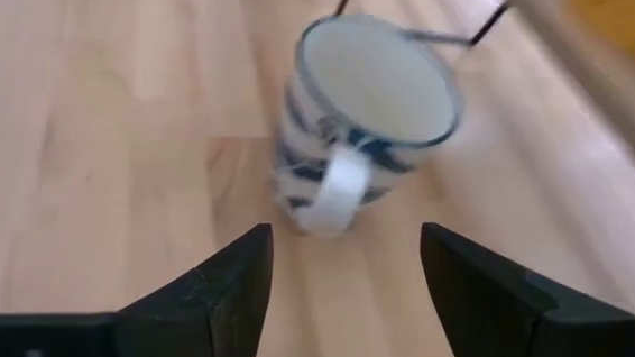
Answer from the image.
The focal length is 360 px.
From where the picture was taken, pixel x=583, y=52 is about 0.170 meters away.
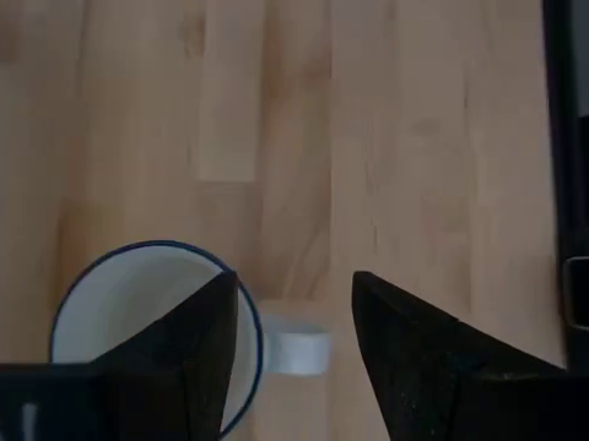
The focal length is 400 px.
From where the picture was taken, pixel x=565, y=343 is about 0.267 meters away.
